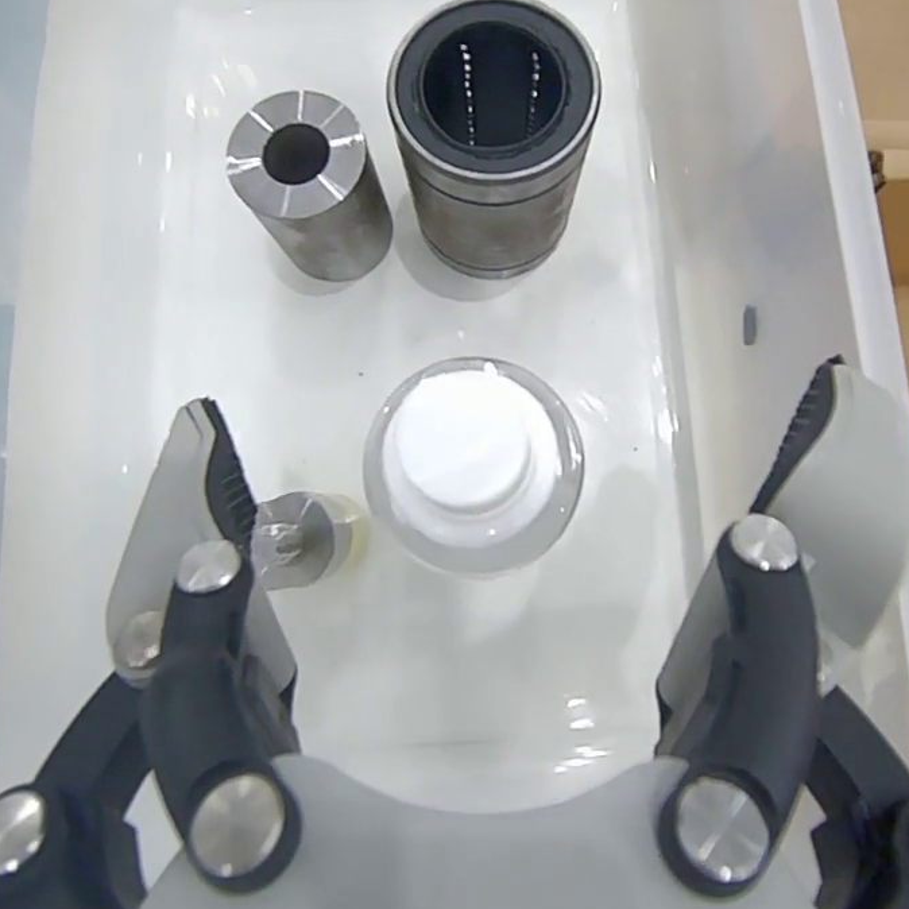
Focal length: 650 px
[request] How far is the smaller steel cylinder @ (300, 170) from where the picture was taken? A rough figure will do.
[reply] About 178 millimetres
[request] What's the end-to-end length of the smaller steel cylinder @ (300, 170)? A rough figure will do.
[reply] About 56 millimetres
[request] How wide does the smaller steel cylinder @ (300, 170) measure? A rough figure will do.
[reply] About 34 millimetres
